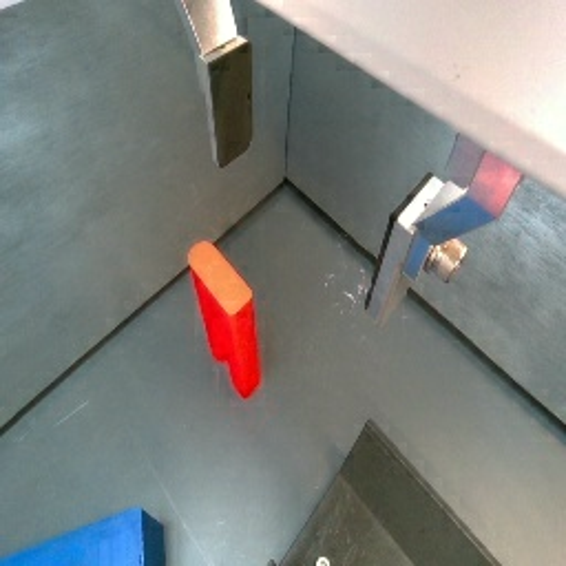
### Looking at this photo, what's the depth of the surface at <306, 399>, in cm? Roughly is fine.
About 30 cm from the camera.

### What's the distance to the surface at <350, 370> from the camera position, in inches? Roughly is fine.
Roughly 12 in from the viewpoint.

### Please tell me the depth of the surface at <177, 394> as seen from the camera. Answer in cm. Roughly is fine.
The camera is 30 cm from the surface at <177, 394>.

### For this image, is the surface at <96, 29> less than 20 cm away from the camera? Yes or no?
no

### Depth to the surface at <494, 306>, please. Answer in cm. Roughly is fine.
Somewhere near 30 cm.

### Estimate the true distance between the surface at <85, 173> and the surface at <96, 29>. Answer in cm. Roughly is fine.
Around 10 cm, point to point.

